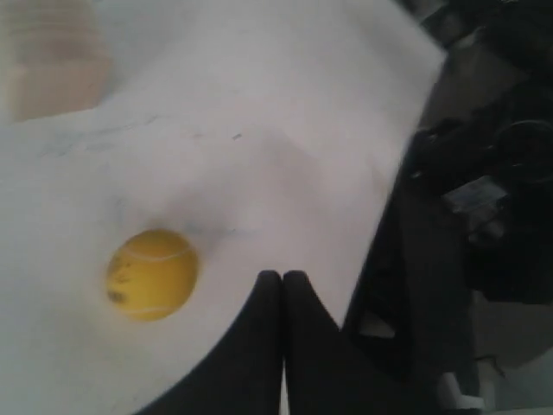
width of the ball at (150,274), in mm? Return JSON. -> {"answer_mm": 62}
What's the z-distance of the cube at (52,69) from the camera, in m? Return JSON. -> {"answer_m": 0.289}
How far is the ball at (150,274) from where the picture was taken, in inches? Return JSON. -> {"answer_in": 10.5}
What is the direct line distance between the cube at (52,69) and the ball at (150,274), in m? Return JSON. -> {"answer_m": 0.153}
